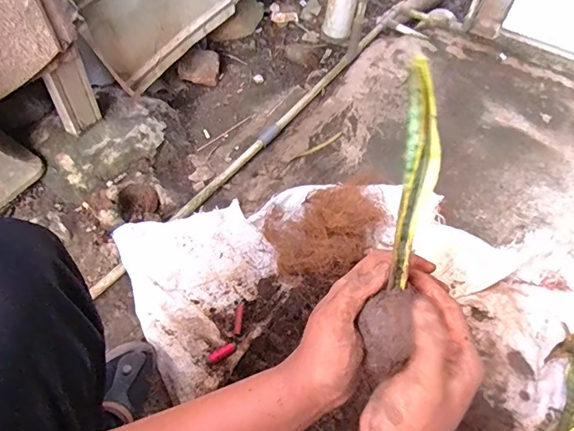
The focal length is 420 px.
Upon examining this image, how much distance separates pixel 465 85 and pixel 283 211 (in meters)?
0.704

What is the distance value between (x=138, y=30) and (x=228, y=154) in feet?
1.095

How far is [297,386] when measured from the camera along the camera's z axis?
339 mm

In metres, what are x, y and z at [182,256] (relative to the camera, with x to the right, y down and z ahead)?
(-0.211, 0.082, 0.839)

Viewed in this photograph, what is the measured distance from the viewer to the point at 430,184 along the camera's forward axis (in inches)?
12.17

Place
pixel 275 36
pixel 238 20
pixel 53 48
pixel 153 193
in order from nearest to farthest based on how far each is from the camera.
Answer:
pixel 53 48 < pixel 153 193 < pixel 238 20 < pixel 275 36

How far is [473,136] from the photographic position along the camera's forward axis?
1139 mm

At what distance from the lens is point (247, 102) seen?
113.9cm

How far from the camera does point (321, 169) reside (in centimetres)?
104.1

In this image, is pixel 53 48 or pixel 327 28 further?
pixel 327 28

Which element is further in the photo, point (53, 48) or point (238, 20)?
point (238, 20)

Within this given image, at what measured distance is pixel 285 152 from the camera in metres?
1.049

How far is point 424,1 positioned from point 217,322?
135.7 cm

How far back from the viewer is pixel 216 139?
1.051 metres

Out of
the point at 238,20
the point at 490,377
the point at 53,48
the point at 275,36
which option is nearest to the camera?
the point at 53,48

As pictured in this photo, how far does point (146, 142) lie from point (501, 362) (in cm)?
83.3

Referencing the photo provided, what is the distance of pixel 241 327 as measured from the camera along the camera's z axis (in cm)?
78.6

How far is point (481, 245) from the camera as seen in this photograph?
0.895 m

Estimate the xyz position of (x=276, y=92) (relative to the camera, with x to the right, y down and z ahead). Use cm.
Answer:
(-3.2, -33.6, 116.2)

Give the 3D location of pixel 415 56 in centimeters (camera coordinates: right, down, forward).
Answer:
(38.6, -47.9, 130.6)

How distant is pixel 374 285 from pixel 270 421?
134 millimetres

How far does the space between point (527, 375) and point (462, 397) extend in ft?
1.925
